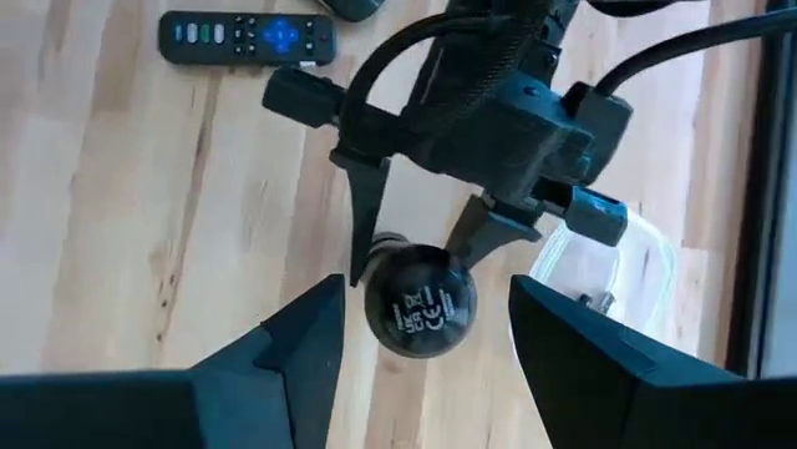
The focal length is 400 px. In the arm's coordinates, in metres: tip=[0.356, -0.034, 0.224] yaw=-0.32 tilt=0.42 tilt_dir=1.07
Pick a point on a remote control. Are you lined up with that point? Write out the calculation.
Remote control: pixel (208, 38)
Where the gripper would land: (386, 261)
Offset right in the image ≈ -0.149 m
Offset up in the image ≈ 0.186 m
Image right, in the arm's axes = (cos(yaw), sin(yaw)) = (cos(-0.32), sin(-0.32)) = (0.949, -0.315)
Image up, in the arm's axes = (-sin(yaw), cos(yaw)) = (0.315, 0.949)
Move = offset right × image right + offset up × image up = -0.149 × (0.949, -0.315) + 0.186 × (0.315, 0.949) = (-0.083, 0.223) m
Target = tip + move = (0.356, -0.034) + (-0.083, 0.223) = (0.273, 0.189) m
Distance to move = √((-0.083)² + 0.223²) = 0.238 m
Lined up (within 0.02 m)? 0.238 ≥ 0.02, so no
